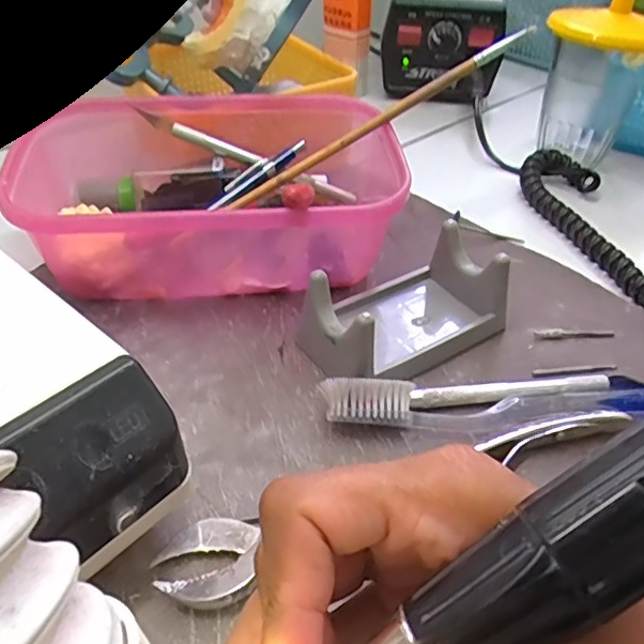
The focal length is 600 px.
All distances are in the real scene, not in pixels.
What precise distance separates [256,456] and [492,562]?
0.455 feet

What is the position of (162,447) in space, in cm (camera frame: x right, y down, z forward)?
(-5.0, 3.9, 18.6)

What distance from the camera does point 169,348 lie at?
0.291 m

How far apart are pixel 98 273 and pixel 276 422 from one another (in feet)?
0.390

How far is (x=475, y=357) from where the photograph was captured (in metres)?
0.293

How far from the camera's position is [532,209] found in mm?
403

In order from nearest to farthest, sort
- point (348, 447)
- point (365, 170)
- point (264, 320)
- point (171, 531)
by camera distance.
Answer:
point (171, 531)
point (348, 447)
point (264, 320)
point (365, 170)

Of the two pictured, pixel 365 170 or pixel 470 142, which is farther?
pixel 470 142

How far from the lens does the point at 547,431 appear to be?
9.73 inches

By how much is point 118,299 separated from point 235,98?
13.7cm

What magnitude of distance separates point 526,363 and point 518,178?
17.8cm

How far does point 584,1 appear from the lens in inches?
21.73

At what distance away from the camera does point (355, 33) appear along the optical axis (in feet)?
1.658

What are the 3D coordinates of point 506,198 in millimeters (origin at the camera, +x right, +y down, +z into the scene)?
(133, -89, 431)

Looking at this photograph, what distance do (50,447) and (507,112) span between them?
56.1 cm

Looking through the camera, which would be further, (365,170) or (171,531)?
(365,170)

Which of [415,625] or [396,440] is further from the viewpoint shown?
[396,440]

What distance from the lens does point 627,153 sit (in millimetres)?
469

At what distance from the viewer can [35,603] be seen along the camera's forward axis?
0.081 m

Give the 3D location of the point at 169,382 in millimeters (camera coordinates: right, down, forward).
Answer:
(-70, 28, 274)

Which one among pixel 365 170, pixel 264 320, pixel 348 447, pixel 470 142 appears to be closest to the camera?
pixel 348 447

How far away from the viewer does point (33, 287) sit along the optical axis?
8.61 inches

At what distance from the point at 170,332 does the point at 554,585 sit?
22.6cm
